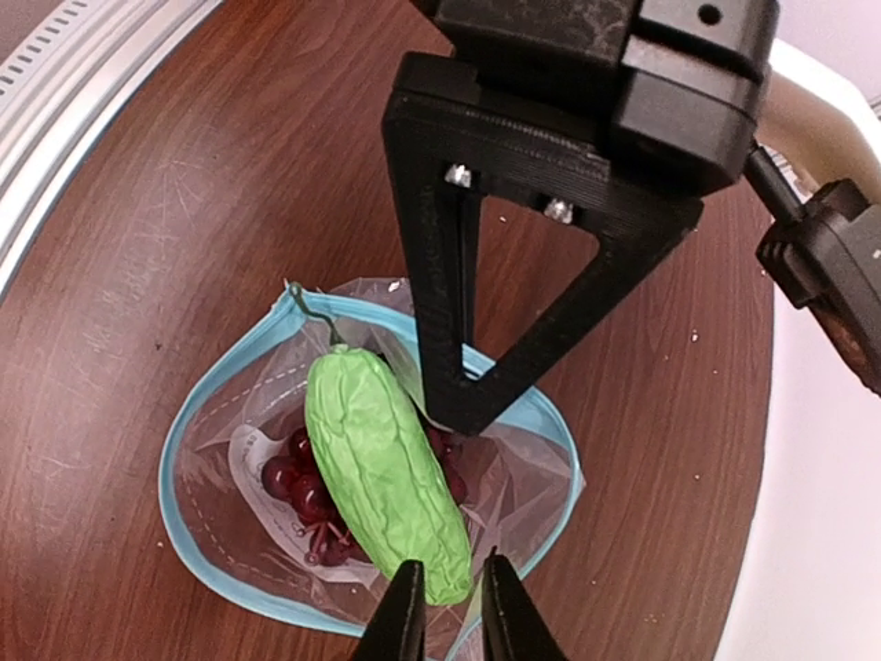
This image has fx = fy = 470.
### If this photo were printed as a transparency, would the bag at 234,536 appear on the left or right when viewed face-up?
left

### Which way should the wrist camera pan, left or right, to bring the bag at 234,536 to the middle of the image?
left

